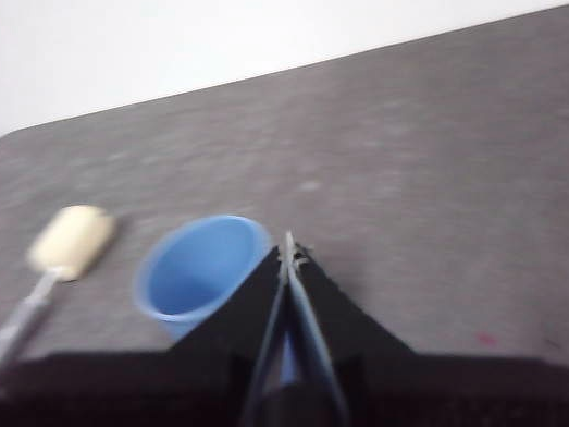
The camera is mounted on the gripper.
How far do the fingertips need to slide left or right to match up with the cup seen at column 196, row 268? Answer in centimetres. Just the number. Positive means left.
6.3
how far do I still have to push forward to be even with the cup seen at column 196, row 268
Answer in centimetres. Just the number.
17.4
